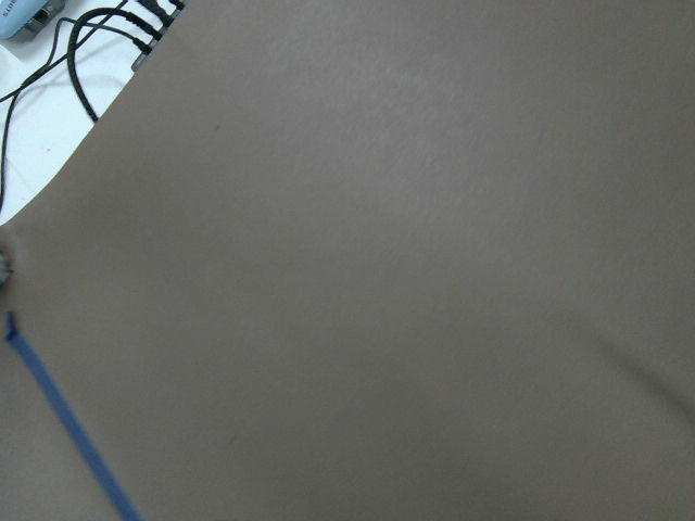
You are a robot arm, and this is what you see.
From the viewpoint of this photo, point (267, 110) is 11.4 inches away.
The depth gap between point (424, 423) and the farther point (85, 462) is 2.2 inches.
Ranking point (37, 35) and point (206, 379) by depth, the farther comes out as point (37, 35).
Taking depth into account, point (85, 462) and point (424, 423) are 7.8 inches apart.
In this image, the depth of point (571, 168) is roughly 9.1 inches.
